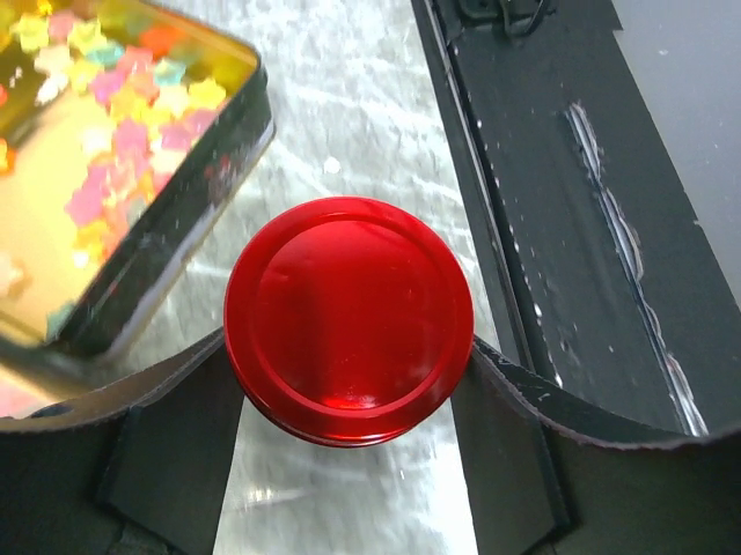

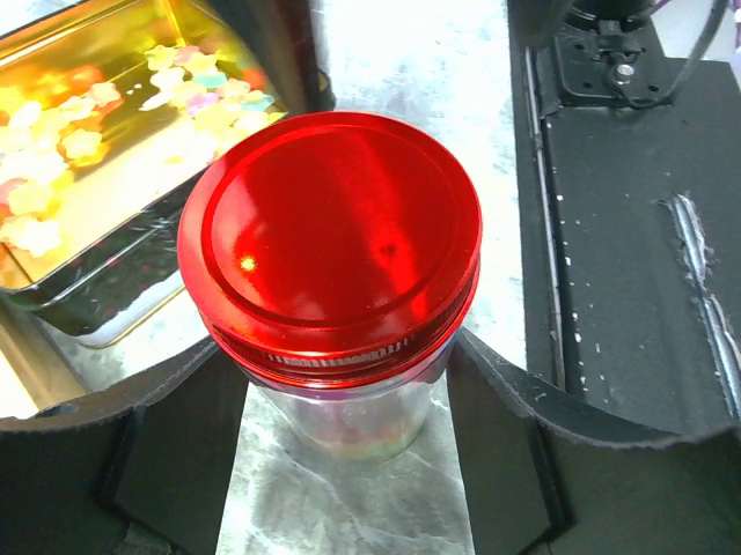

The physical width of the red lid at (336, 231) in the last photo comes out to 0.058m.
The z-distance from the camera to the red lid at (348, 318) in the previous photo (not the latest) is 0.112m.
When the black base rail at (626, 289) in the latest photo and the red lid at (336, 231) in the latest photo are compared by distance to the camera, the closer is the red lid.
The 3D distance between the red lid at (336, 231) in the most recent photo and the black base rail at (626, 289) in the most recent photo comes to 0.186m.
